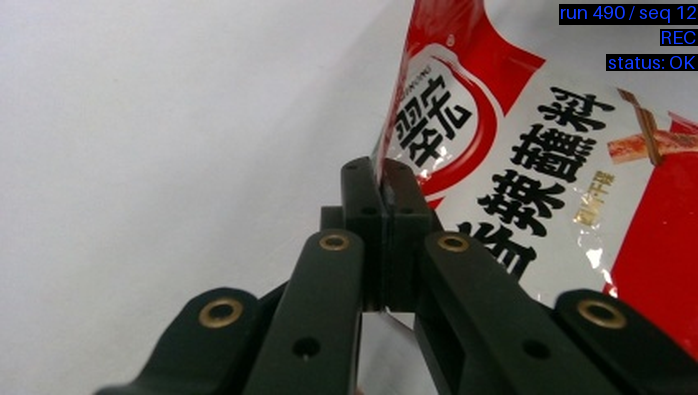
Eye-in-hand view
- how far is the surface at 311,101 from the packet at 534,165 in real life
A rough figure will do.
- roughly 10 centimetres
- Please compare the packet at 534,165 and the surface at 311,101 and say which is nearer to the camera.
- the packet at 534,165
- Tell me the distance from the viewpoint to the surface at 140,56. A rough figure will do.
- roughly 20 centimetres
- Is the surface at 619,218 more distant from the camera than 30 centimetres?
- nope
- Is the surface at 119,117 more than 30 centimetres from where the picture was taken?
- nope
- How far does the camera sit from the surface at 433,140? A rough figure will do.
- roughly 15 centimetres
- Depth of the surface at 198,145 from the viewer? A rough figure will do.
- roughly 16 centimetres
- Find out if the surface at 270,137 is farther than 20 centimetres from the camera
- nope
